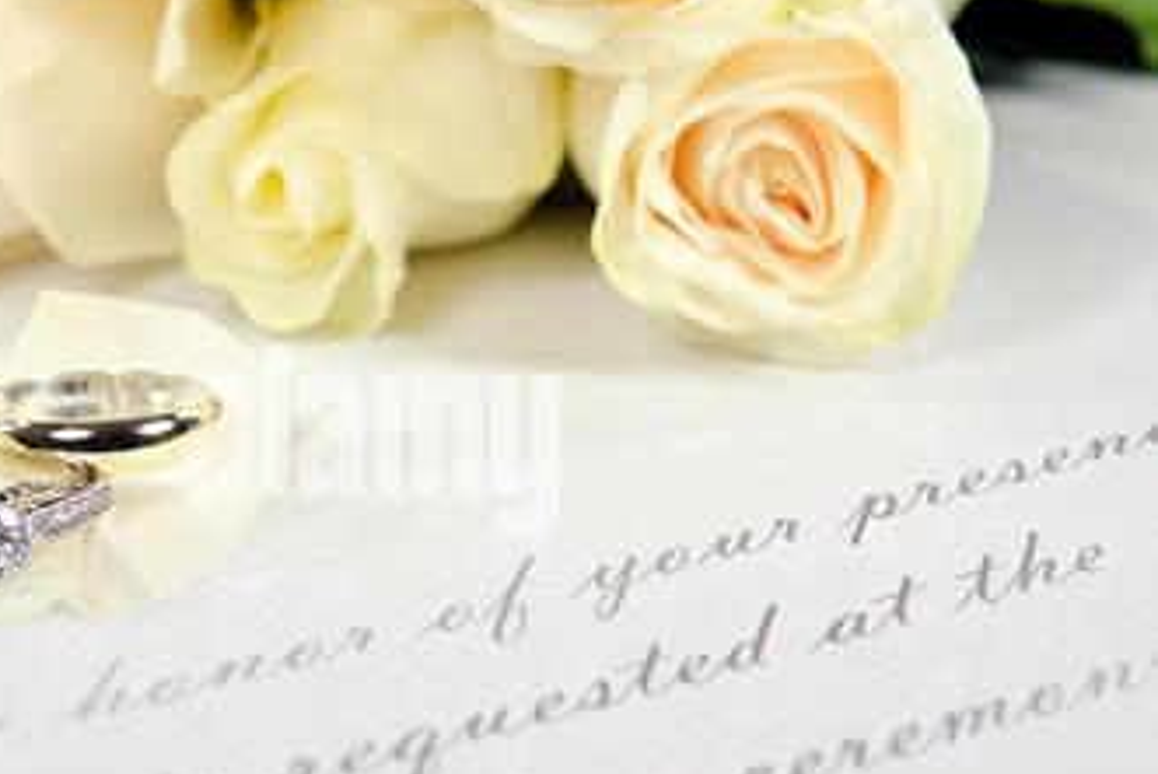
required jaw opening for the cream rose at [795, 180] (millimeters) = 37
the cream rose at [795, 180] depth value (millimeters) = 285
